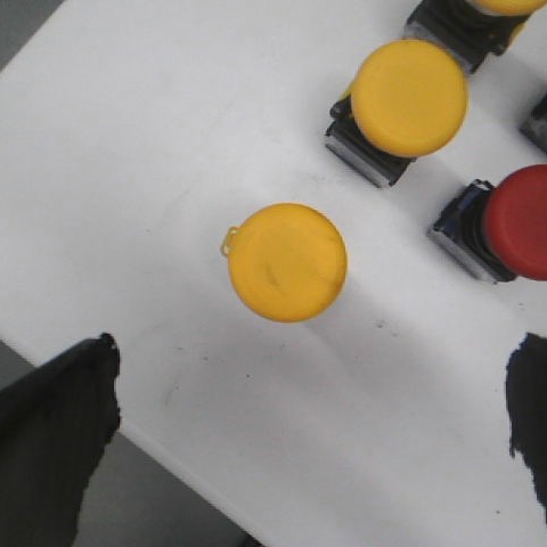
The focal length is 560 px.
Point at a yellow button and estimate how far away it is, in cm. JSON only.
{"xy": [410, 88], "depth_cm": 18.0}
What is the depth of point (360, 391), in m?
0.250
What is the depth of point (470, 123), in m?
0.258
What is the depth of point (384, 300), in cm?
25.2
